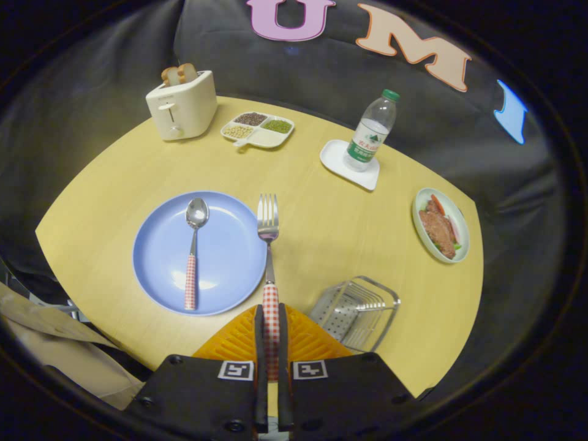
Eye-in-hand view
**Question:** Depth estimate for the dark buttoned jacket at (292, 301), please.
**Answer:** I don't see the dark buttoned jacket anywhere in the frame.

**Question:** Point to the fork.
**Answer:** (267, 236)

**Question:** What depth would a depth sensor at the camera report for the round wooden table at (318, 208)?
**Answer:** 35.3 cm.

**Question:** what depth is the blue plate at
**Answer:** 25.3 cm.

